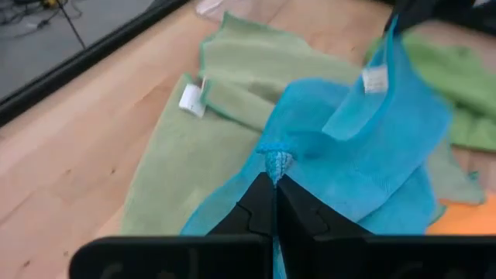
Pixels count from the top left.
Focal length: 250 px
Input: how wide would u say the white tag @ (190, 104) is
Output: Something like 3.4 cm.
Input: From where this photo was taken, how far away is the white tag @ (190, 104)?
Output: 32.6 cm or so.
